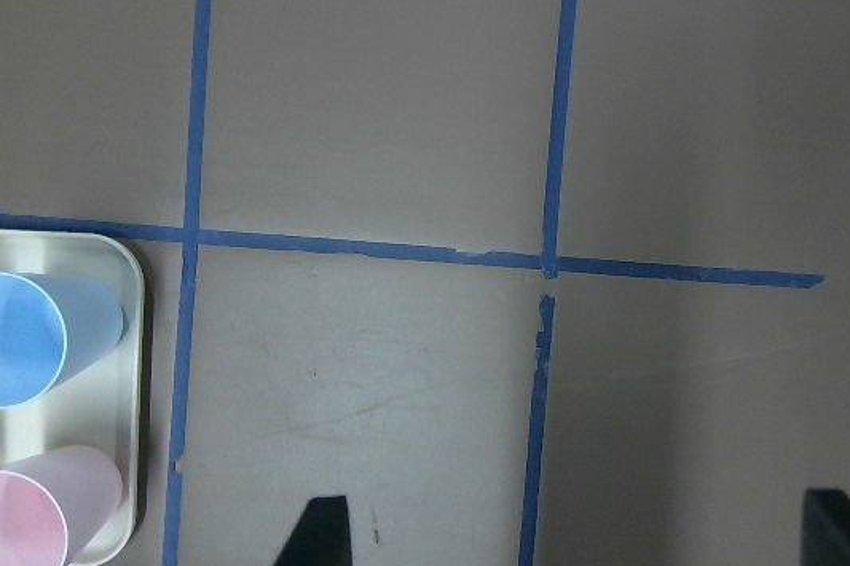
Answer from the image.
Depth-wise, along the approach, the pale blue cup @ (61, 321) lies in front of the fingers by 10in.
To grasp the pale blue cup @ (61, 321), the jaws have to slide left.
